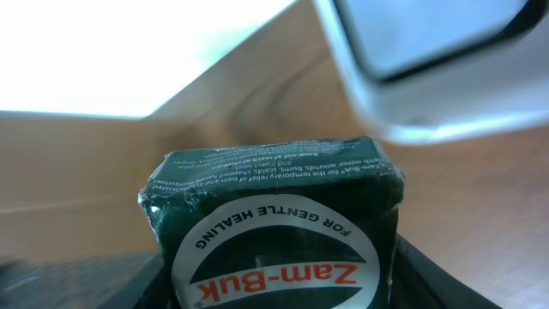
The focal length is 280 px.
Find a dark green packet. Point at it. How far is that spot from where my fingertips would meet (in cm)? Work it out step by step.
Where the fingertips would meet: at (271, 255), depth ≈ 9.5 cm
Dark green packet: at (273, 215), depth ≈ 6.2 cm
Forward = object depth − fingertip depth = 6.2 − 9.5 = -3.3 cm
Right of the fingertips ≈ 0.0 cm
Down from the fingertips ≈ -2.1 cm
Straight-line distance = √(forward² + right² + down²) = √((-3.3)² + 0.0² + (-2.1)²) = 3.9 cm
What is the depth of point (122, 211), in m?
0.761
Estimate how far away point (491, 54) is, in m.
0.095
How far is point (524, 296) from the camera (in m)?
0.142
